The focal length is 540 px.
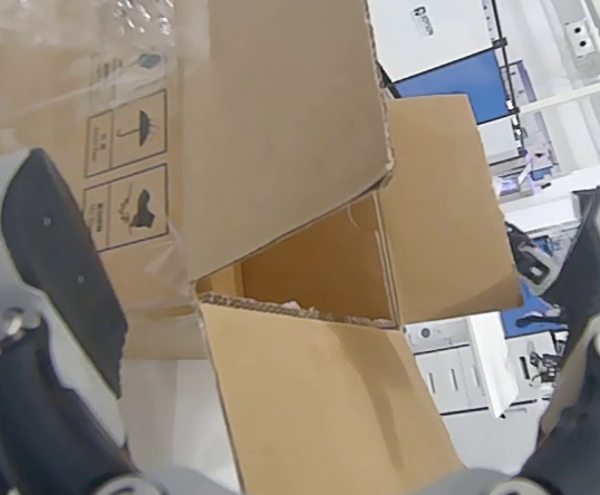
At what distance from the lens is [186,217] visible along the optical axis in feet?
0.740

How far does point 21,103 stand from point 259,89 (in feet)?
0.576

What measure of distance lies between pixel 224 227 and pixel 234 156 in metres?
0.028

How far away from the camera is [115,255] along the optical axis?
24.7cm

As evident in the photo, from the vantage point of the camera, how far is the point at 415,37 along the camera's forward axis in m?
3.733

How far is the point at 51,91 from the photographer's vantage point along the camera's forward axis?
287mm

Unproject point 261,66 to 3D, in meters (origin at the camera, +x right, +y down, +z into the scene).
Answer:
(-0.015, -0.070, 0.199)

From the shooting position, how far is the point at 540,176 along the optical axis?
5973mm

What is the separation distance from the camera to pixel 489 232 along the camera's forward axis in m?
0.521

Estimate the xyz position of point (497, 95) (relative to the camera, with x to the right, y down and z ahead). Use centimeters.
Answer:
(161.9, -123.3, 416.5)

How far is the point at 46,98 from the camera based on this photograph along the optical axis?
28.9cm

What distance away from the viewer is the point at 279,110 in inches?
7.47

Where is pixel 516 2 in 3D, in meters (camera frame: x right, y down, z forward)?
(2.609, -2.920, 5.931)

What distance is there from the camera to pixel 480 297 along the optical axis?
510 millimetres

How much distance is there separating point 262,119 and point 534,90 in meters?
6.643
